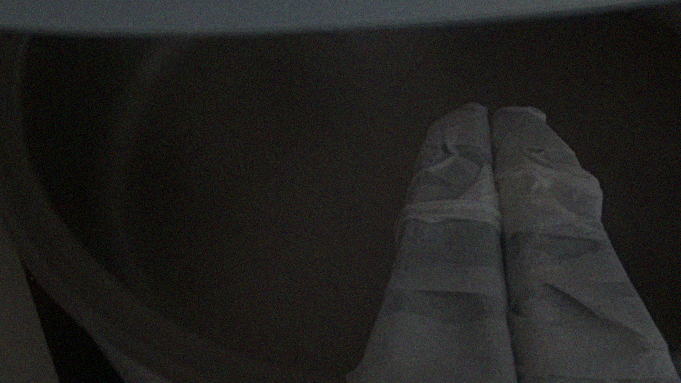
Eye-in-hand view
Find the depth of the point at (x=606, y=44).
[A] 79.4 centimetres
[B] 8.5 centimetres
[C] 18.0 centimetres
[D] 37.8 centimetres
[D] 37.8 centimetres
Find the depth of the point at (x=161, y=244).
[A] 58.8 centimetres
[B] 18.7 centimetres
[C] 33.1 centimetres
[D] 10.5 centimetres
[C] 33.1 centimetres
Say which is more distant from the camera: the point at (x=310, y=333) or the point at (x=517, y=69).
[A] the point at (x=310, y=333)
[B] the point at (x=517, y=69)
[B] the point at (x=517, y=69)
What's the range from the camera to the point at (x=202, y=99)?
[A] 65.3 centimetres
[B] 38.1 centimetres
[B] 38.1 centimetres
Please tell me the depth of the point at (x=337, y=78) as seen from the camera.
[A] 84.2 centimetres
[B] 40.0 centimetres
[B] 40.0 centimetres
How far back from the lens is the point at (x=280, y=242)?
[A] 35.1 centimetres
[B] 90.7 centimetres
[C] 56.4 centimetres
[A] 35.1 centimetres
